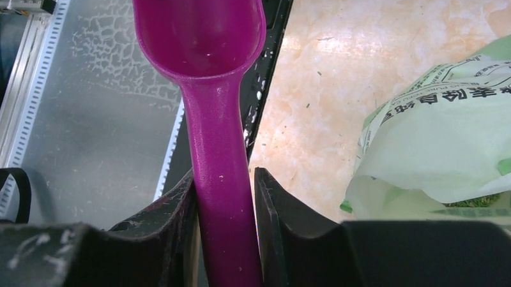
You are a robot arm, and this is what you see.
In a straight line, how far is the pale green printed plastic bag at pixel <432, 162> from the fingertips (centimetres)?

~10.7 cm

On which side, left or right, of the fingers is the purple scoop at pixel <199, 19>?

left

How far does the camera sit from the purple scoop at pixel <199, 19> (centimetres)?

~13.9 cm

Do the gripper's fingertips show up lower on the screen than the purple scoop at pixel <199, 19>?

yes

